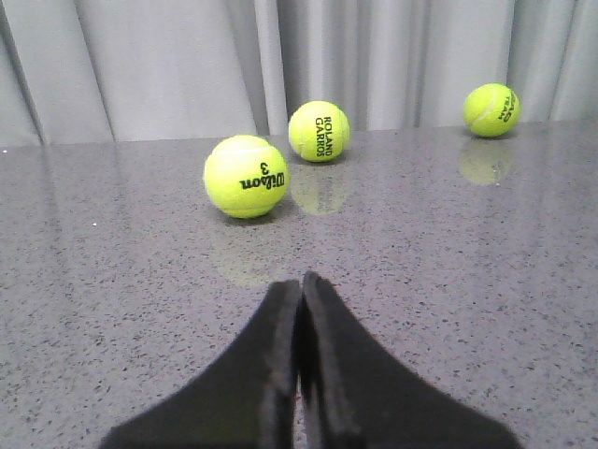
Is the camera more than 12 cm away from point (317, 330)?
Answer:
no
Farther one, point (124, 380) or point (243, 83)?
Answer:
point (243, 83)
At what distance from the camera does point (6, 36) appear, in centimetres? Roughly is fine.
Answer:
58 cm
How far does the camera sit from point (2, 215), in centimetres? Roughly is fine.
Answer:
41 cm
